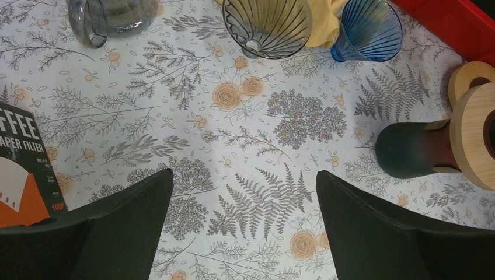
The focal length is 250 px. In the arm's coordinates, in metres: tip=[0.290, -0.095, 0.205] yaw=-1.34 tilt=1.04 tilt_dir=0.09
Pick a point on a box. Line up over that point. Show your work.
Box: at (31, 198)
Spot straight below the gripper: (214, 177)
Gap right in the image ≈ -0.182 m
Gap up in the image ≈ -0.021 m
Image right, in the arm's axes = (cos(yaw), sin(yaw)) = (cos(-1.34), sin(-1.34)) = (0.229, -0.973)
Image up, in the arm's axes = (-sin(yaw), cos(yaw)) = (0.973, 0.229)
Move = gap right × image right + gap up × image up = -0.182 × (0.229, -0.973) + (-0.021) × (0.973, 0.229) = (-0.062, 0.172) m
Goal = tip + move = (0.290, -0.095) + (-0.062, 0.172) = (0.228, 0.077) m
Length of the move = √((-0.062)² + 0.172²) = 0.183 m
Lined up to begin with (within 0.02 m)? 0.183 ≥ 0.02, so no
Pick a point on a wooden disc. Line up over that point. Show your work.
Wooden disc: at (475, 107)
Spot straight below the gripper: (214, 177)
Gap right in the image ≈ 0.261 m
Gap up in the image ≈ 0.073 m
Image right, in the arm's axes = (cos(yaw), sin(yaw)) = (cos(-1.34), sin(-1.34)) = (0.229, -0.973)
Image up, in the arm's axes = (-sin(yaw), cos(yaw)) = (0.973, 0.229)
Move = gap right × image right + gap up × image up = 0.261 × (0.229, -0.973) + 0.073 × (0.973, 0.229) = (0.131, -0.237) m
Goal = tip + move = (0.290, -0.095) + (0.131, -0.237) = (0.421, -0.332) m
Length of the move = √(0.131² + (-0.237)²) = 0.271 m
Lined up to begin with (within 0.02 m)? 0.271 ≥ 0.02, so no
